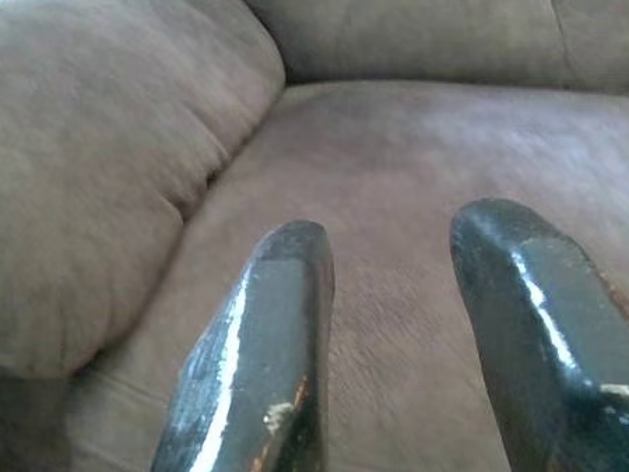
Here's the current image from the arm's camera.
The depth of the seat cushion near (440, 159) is 17.4 inches.
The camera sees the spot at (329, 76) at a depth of 27.0 inches.
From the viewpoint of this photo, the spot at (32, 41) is 13.7 inches away.
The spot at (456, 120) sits 20.1 inches from the camera.
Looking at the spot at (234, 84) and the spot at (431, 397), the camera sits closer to the spot at (431, 397).
